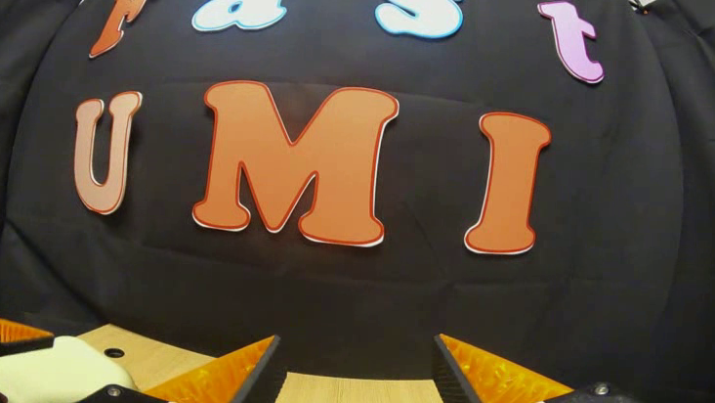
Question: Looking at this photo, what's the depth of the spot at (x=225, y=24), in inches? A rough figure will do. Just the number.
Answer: 21

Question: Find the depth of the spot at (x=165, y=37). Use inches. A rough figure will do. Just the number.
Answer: 20

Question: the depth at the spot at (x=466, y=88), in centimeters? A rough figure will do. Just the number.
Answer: 52

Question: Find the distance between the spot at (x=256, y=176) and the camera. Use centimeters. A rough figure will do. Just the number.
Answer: 53

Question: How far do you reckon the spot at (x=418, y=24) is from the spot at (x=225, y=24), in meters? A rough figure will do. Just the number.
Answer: 0.40

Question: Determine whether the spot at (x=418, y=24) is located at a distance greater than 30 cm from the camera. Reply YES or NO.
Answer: YES.

